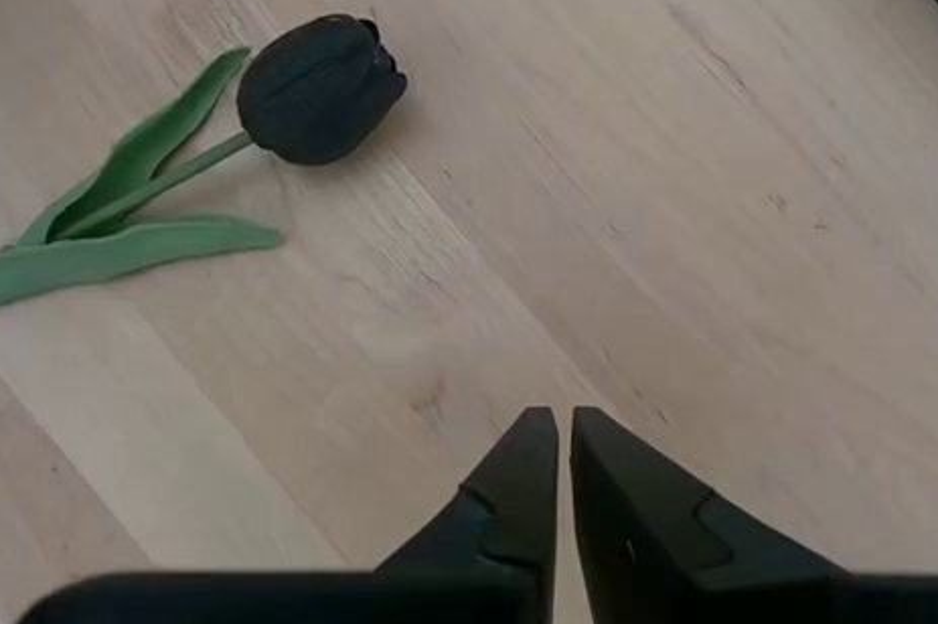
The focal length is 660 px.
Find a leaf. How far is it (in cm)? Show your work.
Position in the image: (140, 152)
Opposite edges: (45, 242), (249, 54)
Span in pixels = √((249 − 45)² + (242 − 54)²) = 277 px
Physical span ≈ 8.3 cm
Depth = focal length × physical span / span in pixels = 660 × 8.3 / 277 = 19.8 cm
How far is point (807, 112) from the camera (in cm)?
19.7
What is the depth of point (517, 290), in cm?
19.8
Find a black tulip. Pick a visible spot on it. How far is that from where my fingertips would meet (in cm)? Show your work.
Where the fingertips would meet: pixel (568, 429), depth ≈ 10.9 cm
Black tulip: pixel (325, 84), depth ≈ 17.1 cm
Forward = object depth − fingertip depth = 17.1 − 10.9 = 6.2 cm
Right of the fingertips ≈ -5.8 cm
Down from the fingertips ≈ -7.9 cm
Straight-line distance = √(forward² + right² + down²) = √(6.2² + (-5.8)² + (-7.9)²) = 11.6 cm
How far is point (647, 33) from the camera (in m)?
0.199
